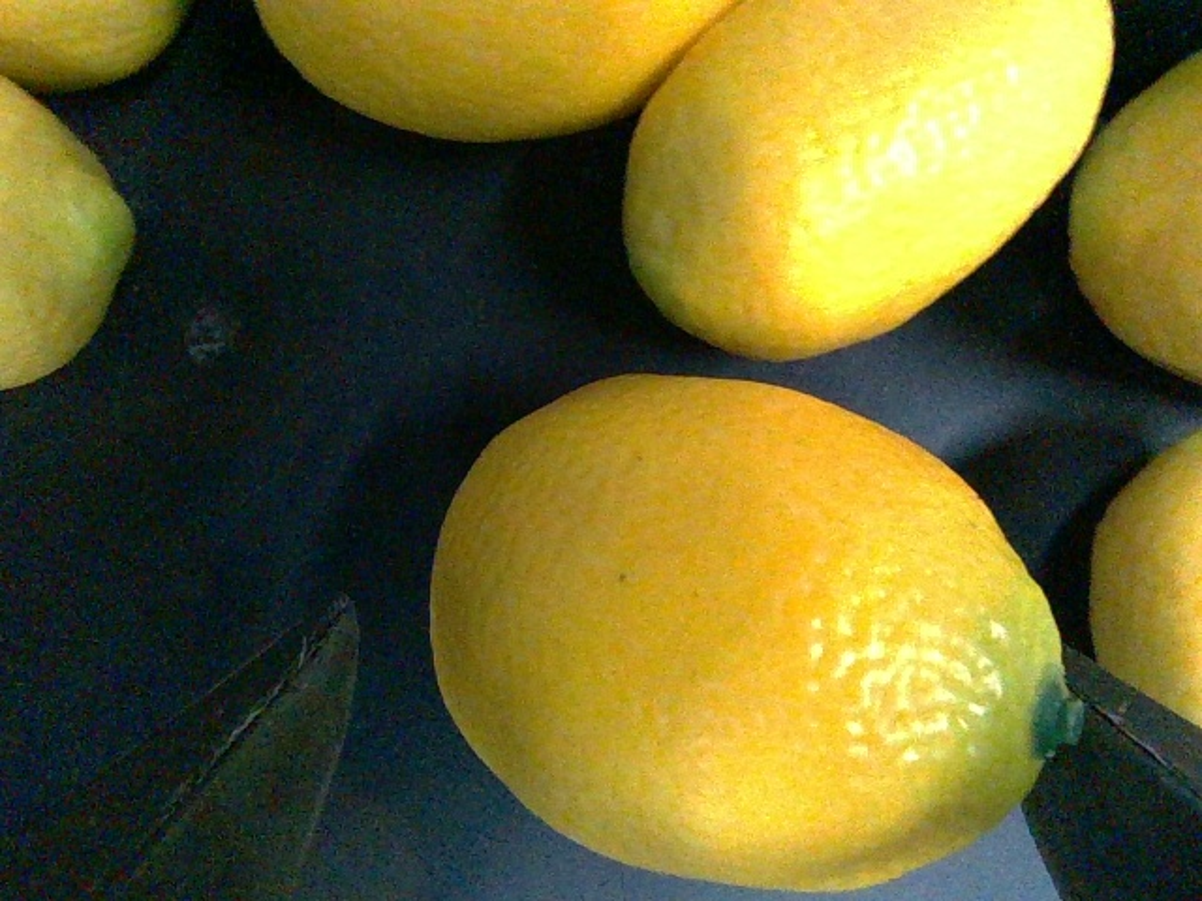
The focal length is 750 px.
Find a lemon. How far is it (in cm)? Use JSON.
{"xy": [733, 629], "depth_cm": 7.5}
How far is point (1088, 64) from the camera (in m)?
0.094
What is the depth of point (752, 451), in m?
0.085
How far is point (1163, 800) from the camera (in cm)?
7.1
